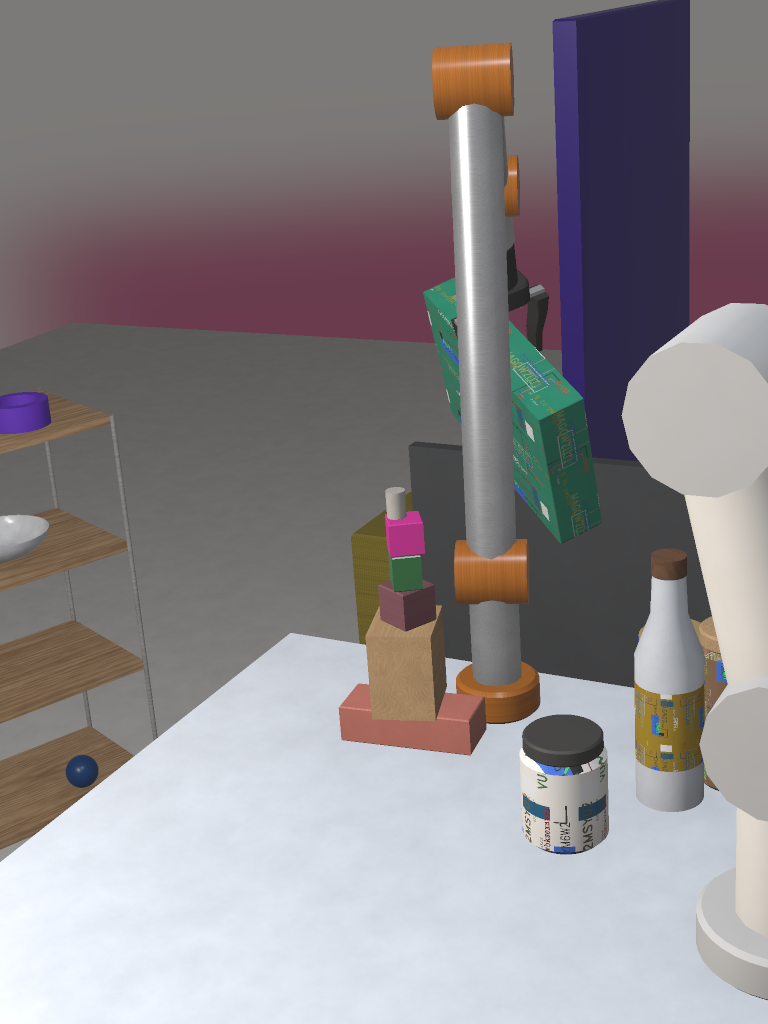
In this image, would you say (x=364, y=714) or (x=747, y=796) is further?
(x=364, y=714)

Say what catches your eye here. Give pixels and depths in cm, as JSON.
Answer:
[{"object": "block", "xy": [407, 606], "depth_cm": 141.0}]

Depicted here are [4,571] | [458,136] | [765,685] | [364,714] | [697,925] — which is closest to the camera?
[765,685]

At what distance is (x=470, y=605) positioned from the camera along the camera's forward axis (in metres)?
1.488

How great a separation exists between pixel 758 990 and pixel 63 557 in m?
2.030

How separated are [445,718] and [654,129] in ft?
6.626

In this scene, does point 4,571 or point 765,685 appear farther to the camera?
point 4,571

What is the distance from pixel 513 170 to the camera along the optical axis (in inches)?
62.39

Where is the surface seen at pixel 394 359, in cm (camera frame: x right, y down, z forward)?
(4.3, -63.1, 625.6)

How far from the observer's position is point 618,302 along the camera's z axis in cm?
303.7

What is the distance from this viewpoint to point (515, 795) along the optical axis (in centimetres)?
137.0

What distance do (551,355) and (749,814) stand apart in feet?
17.000

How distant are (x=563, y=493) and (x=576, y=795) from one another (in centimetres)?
55.9

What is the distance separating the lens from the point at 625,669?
1.948m

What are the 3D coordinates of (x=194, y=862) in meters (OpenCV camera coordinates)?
(-0.163, 0.302, 1.302)

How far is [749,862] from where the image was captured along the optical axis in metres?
1.090

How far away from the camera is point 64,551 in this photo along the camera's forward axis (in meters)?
2.922

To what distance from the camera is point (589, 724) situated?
4.198 feet
